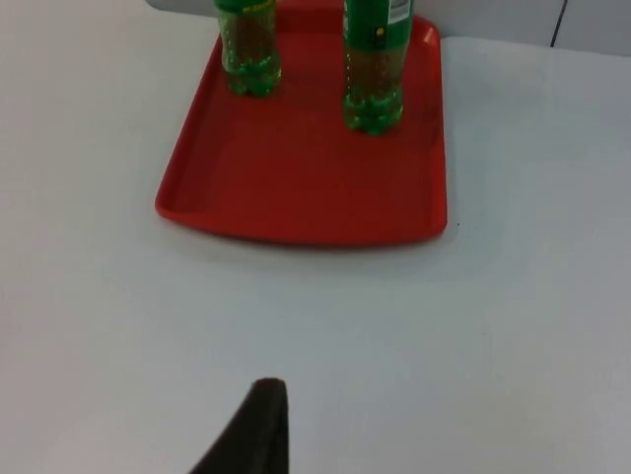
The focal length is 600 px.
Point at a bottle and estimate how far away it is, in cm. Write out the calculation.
Position in the image: (378, 25)
Edges: (346, 66), (403, 67)
Apparent size = √((403 - 346)² + (67 - 66)²) = 57 px
Actual size ≈ 5.4 cm
Depth = focal length · actual size / apparent size = 600 · 5.4 / 57 = 56.8 cm
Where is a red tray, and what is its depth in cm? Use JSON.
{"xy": [272, 168], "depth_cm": 57.8}
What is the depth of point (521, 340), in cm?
45.1
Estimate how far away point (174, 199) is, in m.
0.548
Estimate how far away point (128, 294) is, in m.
0.484
